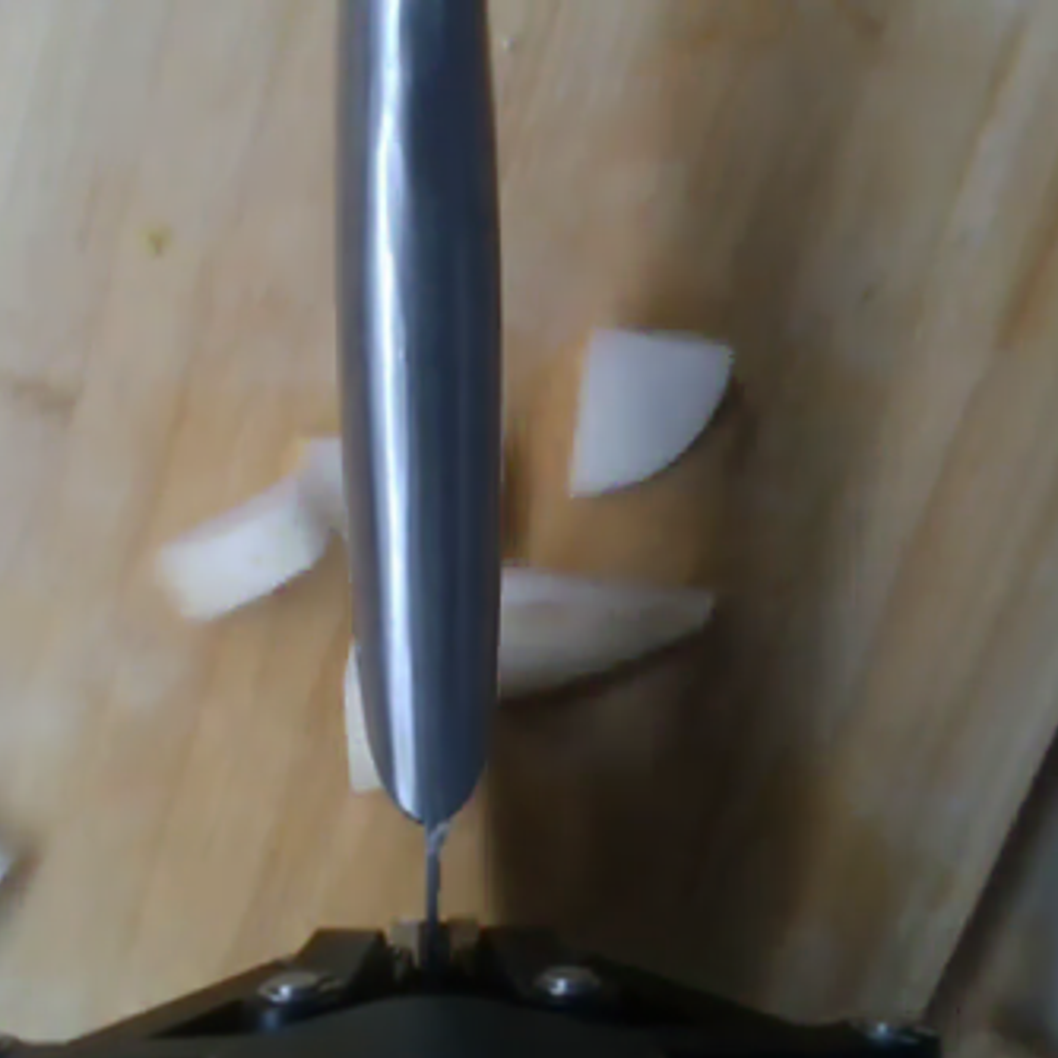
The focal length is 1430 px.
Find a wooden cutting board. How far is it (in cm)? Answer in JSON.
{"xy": [945, 194], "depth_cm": 27.2}
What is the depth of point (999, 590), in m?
0.287
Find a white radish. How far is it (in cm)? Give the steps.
Position in the image: (657, 375)
Endpoints: (642, 479), (661, 334)
Size in the image = √((661 - 642)² + (479 - 334)²) = 146 px
Actual size ≈ 2.8 cm
Depth = focal length × actual size / size in the image = 1430 × 2.8 / 146 = 27.4 cm
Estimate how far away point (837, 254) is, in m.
0.275
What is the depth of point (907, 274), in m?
0.275
